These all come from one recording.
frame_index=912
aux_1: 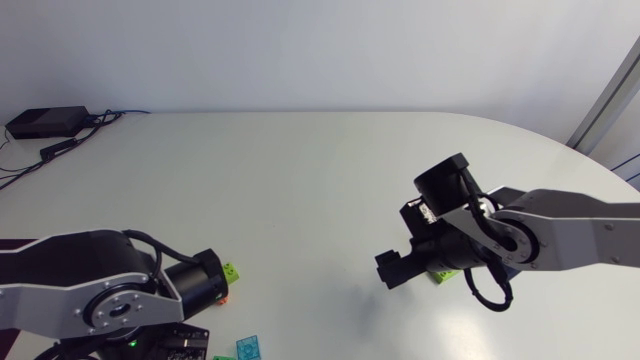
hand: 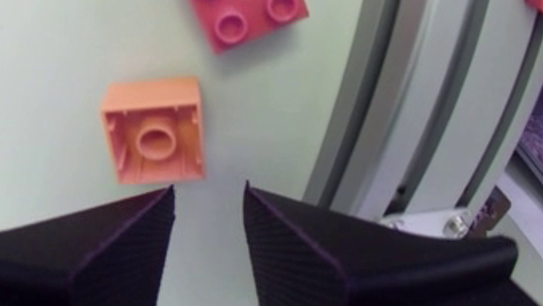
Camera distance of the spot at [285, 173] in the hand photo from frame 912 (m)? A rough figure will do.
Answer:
About 0.16 metres
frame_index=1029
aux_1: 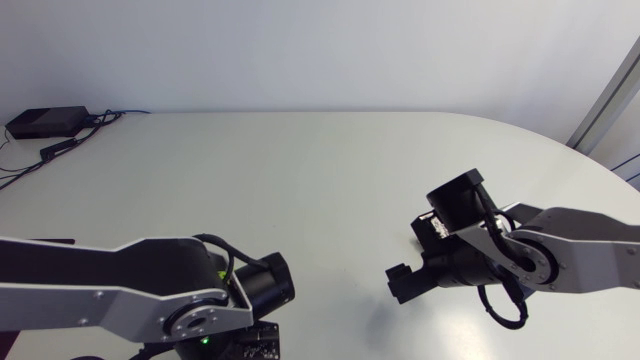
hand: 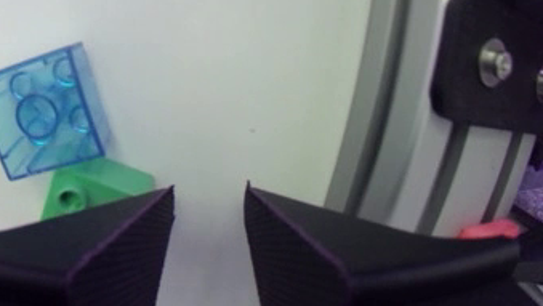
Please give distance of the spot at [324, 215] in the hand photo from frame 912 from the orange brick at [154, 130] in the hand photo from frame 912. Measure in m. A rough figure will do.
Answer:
About 0.07 metres
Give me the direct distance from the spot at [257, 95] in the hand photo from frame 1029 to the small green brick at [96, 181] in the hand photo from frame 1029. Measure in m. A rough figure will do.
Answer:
About 0.06 metres
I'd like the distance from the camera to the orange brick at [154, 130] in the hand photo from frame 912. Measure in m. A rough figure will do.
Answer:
About 0.12 metres
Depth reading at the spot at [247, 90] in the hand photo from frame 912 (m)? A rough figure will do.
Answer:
About 0.13 metres
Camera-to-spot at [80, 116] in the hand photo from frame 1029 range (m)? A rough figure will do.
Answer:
About 0.09 metres
